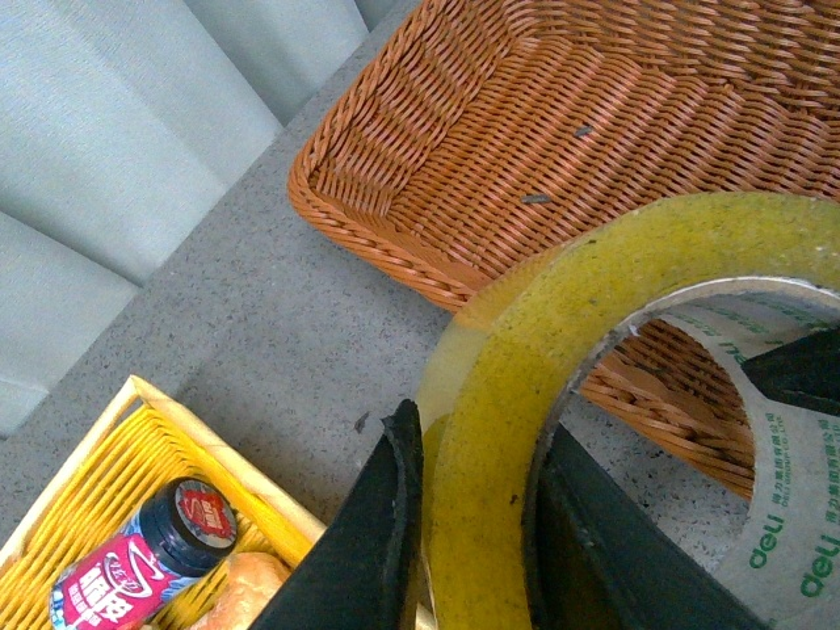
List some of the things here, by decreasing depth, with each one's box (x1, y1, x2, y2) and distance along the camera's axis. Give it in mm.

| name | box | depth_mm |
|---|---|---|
| brown wicker basket | [289, 0, 840, 496] | 331 |
| yellow basket | [0, 377, 324, 630] | 280 |
| small jar | [50, 478, 236, 630] | 243 |
| light brown object | [189, 553, 290, 630] | 241 |

